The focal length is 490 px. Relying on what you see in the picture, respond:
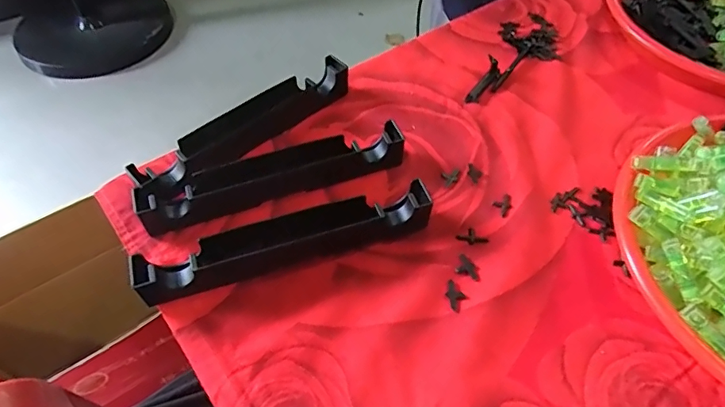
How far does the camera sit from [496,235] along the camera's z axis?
35.3 centimetres

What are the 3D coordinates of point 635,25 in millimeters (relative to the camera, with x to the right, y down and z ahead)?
(263, -172, 475)

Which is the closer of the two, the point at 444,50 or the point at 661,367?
the point at 661,367

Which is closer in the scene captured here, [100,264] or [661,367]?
[661,367]

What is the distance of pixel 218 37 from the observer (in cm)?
143.6

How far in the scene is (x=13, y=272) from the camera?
0.644 metres

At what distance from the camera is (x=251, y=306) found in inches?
12.58

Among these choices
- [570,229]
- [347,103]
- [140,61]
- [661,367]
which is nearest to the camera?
[661,367]

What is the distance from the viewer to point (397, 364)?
297 millimetres

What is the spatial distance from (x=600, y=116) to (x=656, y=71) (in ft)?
0.306

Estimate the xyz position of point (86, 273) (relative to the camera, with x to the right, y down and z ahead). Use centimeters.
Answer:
(-40.2, 10.2, 72.0)

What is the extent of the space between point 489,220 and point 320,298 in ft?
0.445

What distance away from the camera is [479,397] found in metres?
0.284

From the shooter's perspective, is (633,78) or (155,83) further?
(155,83)

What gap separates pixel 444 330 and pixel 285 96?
23.4cm

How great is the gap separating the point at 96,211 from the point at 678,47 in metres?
0.709

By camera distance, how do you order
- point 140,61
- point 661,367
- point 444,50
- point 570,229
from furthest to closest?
point 140,61 > point 444,50 > point 570,229 > point 661,367

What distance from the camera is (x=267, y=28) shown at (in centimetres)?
147.1

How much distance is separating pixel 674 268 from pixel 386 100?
258mm

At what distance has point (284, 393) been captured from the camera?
0.286 meters

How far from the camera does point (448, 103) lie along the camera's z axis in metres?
0.443

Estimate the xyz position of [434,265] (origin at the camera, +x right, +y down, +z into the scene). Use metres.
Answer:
(0.049, 0.043, 0.338)

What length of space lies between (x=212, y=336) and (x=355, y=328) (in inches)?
3.50
